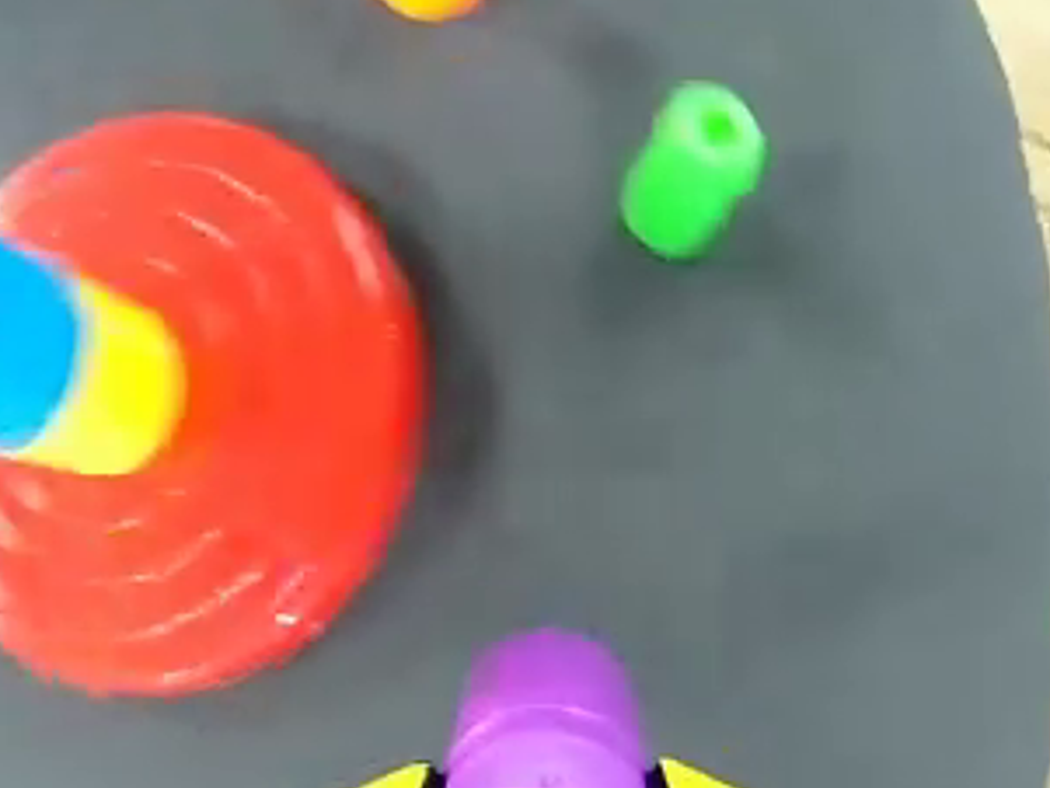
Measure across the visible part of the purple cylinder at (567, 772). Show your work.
True span ≈ 3.0 cm
Edges: (444, 772), (643, 772)
Span in pixels = 643 - 444 = 199 px
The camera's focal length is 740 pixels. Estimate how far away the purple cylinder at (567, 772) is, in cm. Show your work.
Distance = focal length * true span / span in pixels = 740 * 3.0 / 199 = 11.2 cm
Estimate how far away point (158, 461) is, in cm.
17.5
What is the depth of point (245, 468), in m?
0.179
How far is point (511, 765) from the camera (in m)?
0.103
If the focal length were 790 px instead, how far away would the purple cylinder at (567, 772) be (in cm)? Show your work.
Distance = focal length * true span / span in pixels = 790 * 3.0 / 199 = 11.9 cm
